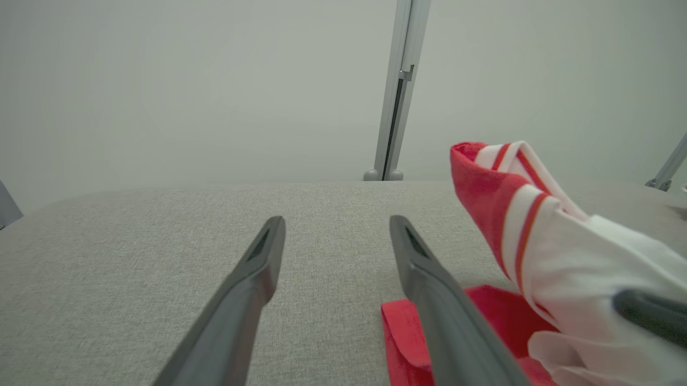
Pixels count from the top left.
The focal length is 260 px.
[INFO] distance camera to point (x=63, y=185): 62 cm
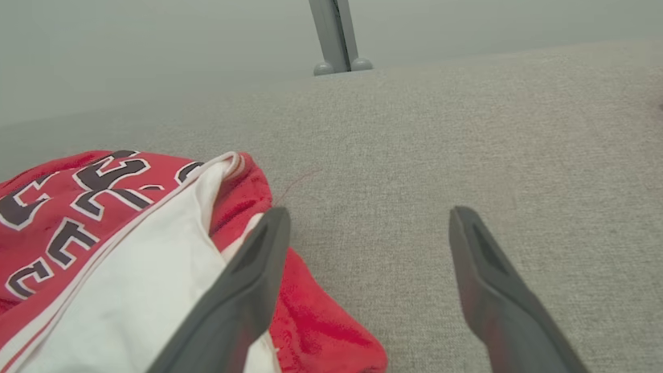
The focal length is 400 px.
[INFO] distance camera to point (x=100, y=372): 16 cm
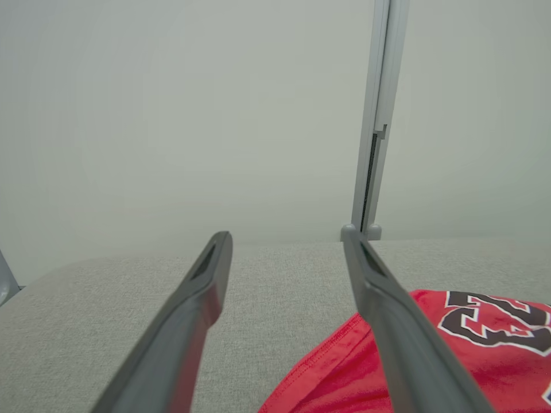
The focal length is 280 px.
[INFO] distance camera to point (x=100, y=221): 74 cm
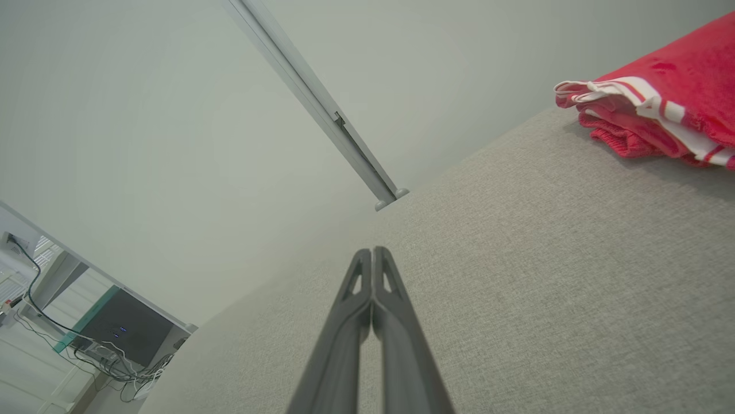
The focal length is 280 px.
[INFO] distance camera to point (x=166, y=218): 88 cm
